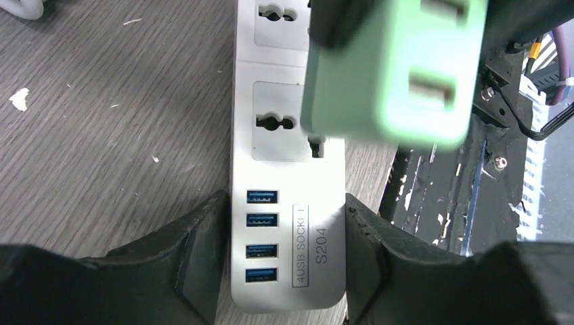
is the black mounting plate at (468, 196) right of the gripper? Yes
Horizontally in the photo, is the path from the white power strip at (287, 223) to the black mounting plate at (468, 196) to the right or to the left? Right
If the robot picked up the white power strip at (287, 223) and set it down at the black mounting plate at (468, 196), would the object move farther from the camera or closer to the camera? Farther
